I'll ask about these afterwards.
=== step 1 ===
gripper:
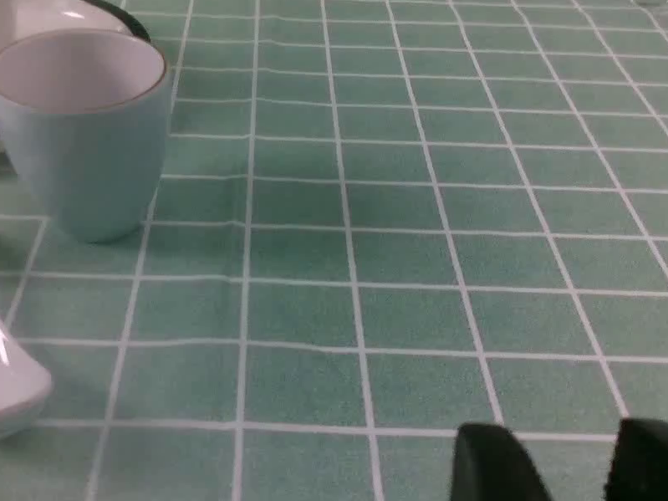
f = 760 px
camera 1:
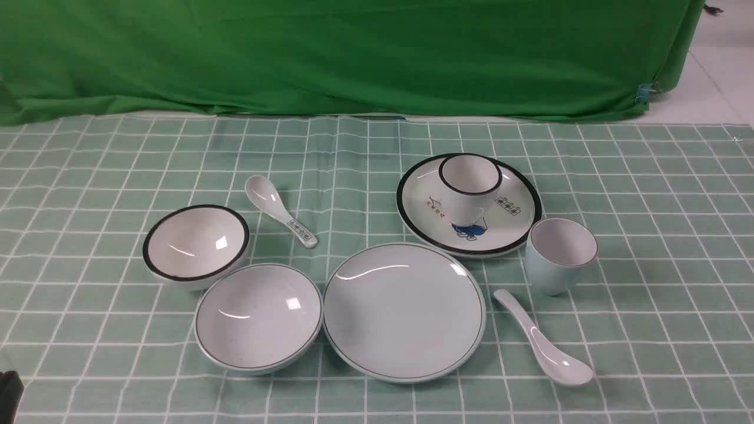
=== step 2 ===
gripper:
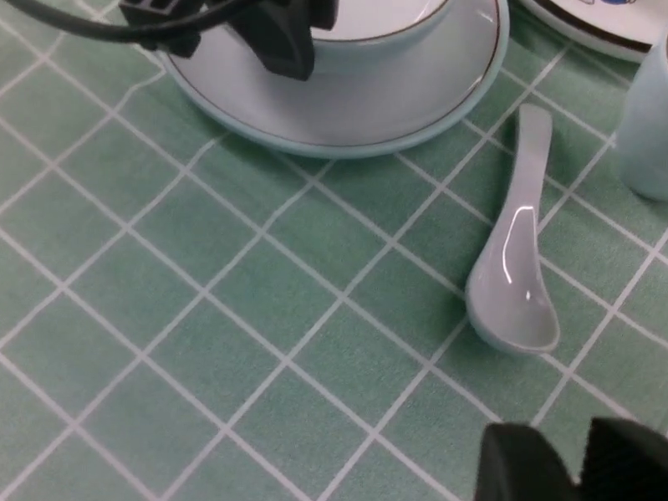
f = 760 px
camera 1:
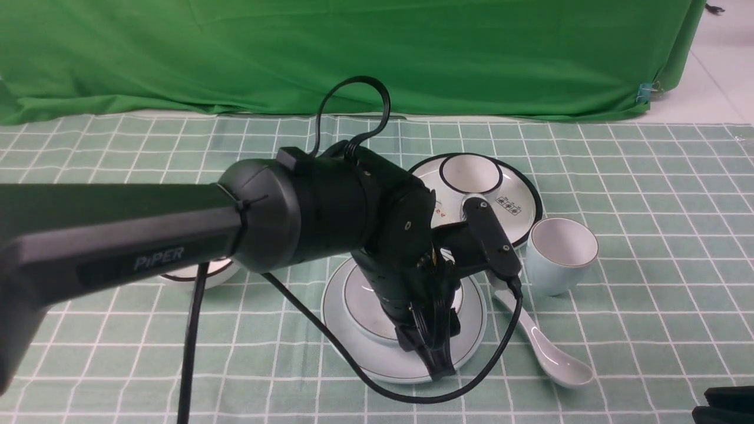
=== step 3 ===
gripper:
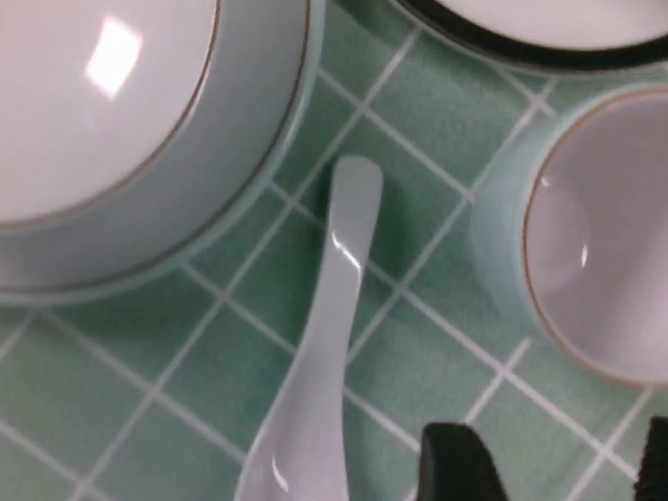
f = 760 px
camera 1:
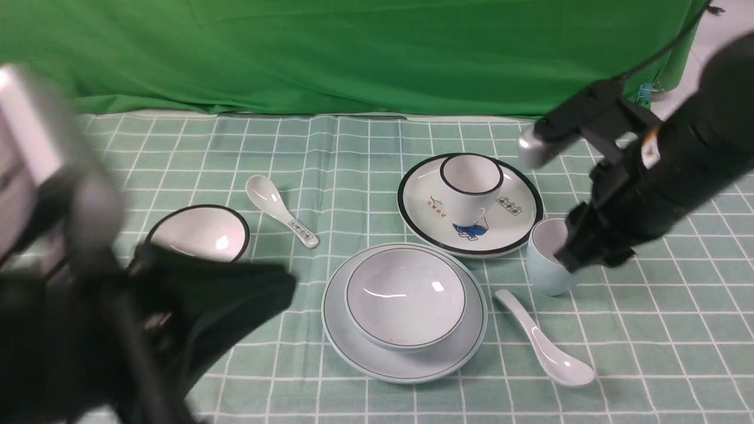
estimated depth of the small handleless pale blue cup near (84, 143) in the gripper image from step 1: 30 cm
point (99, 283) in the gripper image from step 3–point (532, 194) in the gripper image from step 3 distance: 13 cm
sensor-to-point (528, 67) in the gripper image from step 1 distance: 51 cm
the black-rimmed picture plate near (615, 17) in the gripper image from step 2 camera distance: 42 cm
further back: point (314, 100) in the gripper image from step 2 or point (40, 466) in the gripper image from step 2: Point (314, 100) in the gripper image from step 2
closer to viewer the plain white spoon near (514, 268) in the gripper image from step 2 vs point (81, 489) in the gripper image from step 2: Point (81, 489) in the gripper image from step 2
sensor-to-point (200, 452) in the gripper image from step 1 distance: 26 cm
